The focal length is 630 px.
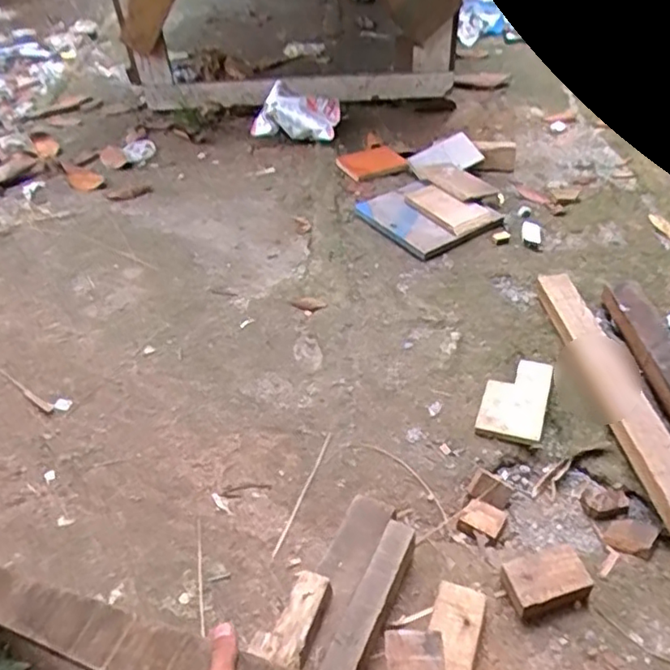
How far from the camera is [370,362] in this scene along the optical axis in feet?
3.762

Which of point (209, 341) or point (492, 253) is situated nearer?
point (209, 341)

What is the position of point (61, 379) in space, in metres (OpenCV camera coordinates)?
(-0.509, 0.082, 1.163)

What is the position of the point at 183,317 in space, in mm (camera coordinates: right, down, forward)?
(-309, -36, 1277)

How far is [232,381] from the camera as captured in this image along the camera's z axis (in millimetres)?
1126

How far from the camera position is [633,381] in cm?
104.0

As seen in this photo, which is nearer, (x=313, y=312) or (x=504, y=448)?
(x=504, y=448)

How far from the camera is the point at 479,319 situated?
121.3 centimetres

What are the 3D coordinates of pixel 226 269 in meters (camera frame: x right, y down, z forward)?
(-0.245, -0.148, 1.415)

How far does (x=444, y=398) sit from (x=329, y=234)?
560 millimetres

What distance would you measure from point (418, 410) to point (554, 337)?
319 millimetres

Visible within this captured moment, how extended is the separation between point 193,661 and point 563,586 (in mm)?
472

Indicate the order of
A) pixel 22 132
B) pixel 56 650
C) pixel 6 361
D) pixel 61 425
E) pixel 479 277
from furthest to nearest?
pixel 22 132
pixel 479 277
pixel 6 361
pixel 61 425
pixel 56 650

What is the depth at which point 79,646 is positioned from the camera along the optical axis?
60.8 cm

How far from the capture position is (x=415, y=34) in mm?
1906

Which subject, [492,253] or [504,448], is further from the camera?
[492,253]

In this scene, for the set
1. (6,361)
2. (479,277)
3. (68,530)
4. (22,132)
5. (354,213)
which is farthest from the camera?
(22,132)

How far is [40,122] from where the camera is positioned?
2194 millimetres

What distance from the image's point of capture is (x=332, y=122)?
1.831 m

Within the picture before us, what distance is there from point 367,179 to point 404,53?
0.565 metres

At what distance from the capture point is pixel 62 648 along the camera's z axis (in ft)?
2.037

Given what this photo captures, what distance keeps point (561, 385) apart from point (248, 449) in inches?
21.18

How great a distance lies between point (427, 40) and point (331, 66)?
597 millimetres
